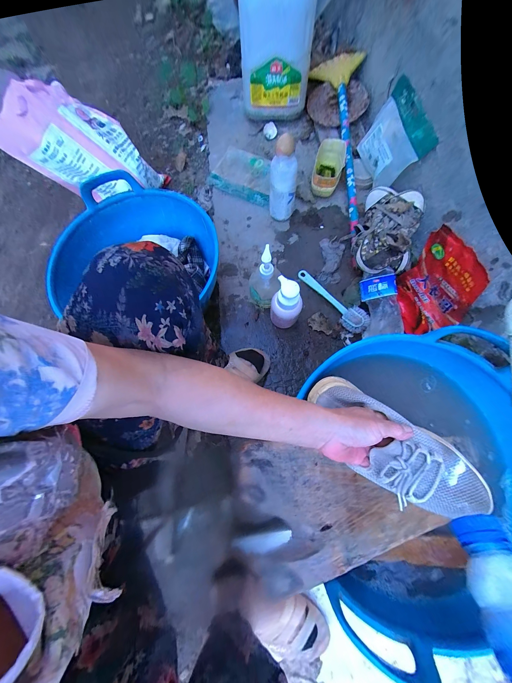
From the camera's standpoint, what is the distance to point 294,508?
0.989 ft

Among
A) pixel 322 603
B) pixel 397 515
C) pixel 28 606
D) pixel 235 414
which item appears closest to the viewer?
pixel 28 606

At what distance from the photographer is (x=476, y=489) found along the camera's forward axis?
28.0cm

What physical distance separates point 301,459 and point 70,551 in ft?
0.830

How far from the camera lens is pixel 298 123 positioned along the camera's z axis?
0.767m

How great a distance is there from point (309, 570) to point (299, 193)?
0.817 meters

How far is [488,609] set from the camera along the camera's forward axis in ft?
0.623

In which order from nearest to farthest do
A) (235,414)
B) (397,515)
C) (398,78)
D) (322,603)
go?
(235,414), (397,515), (322,603), (398,78)

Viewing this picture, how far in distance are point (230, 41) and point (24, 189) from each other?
44.76 inches

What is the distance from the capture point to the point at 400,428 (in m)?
0.270

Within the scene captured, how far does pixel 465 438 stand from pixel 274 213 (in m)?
0.654

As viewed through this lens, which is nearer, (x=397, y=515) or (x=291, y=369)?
(x=397, y=515)

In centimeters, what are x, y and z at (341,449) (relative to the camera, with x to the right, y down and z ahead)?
(9.8, 12.3, 26.6)

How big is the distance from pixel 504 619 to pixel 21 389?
0.380 meters

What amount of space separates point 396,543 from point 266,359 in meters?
0.366

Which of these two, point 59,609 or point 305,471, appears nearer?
point 59,609

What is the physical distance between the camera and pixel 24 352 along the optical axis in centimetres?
13.4

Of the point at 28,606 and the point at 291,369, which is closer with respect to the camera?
the point at 28,606

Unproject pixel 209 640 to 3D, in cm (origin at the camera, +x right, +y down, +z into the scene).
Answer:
(-6.2, 40.2, 31.3)

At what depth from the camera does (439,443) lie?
0.288 metres

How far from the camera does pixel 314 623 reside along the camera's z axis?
414mm

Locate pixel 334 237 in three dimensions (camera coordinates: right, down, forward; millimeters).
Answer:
(217, -290, 645)

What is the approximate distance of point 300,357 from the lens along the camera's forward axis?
1.852 feet
